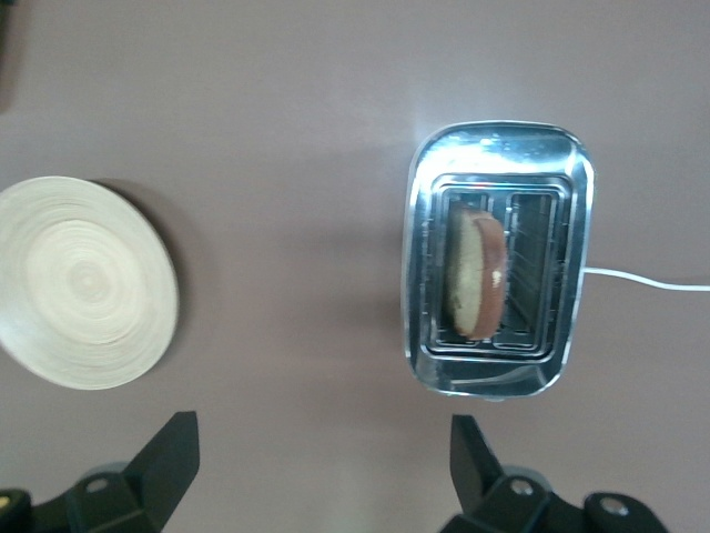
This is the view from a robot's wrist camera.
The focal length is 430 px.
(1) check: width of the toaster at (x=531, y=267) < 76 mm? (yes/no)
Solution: No
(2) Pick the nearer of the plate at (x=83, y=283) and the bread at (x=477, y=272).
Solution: The bread
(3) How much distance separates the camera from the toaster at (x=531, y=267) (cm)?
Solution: Roughly 41 cm
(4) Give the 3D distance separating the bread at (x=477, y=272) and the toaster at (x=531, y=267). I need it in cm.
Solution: Roughly 10 cm
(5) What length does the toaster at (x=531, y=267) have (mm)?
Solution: Roughly 248 mm
